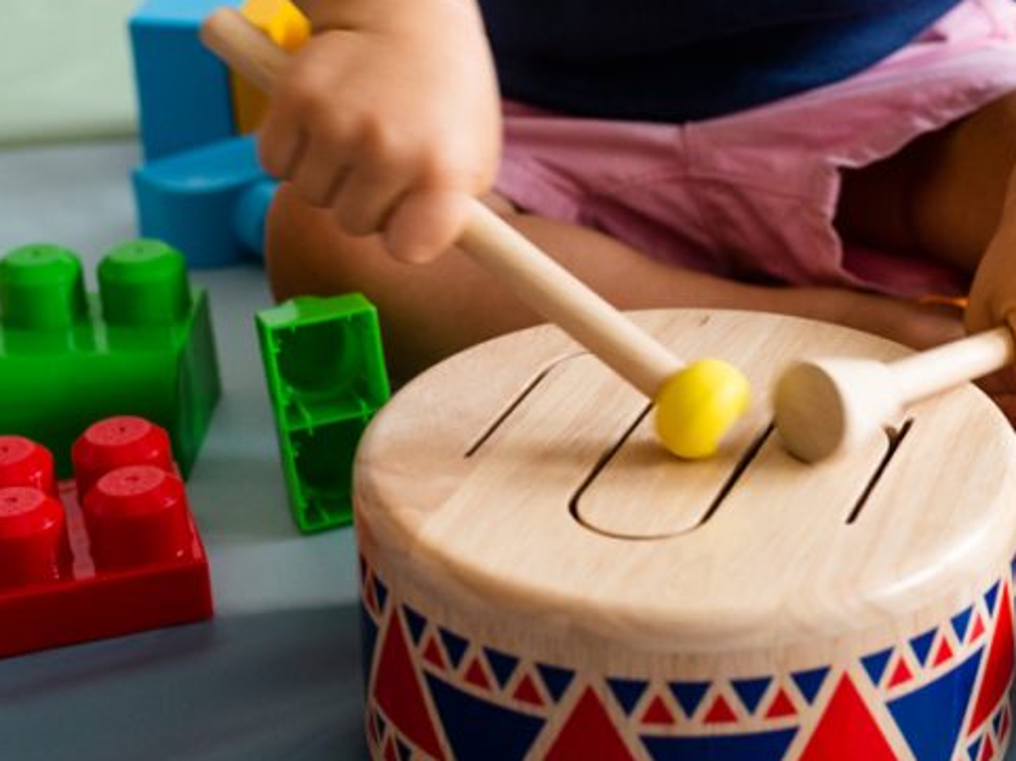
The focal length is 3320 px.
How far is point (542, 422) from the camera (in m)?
0.859
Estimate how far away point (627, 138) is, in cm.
106.9
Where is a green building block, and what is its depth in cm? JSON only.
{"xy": [93, 348], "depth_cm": 97.9}
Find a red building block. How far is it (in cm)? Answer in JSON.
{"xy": [76, 540], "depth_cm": 92.6}
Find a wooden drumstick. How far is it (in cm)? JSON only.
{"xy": [546, 287], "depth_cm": 84.1}
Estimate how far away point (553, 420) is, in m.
0.861
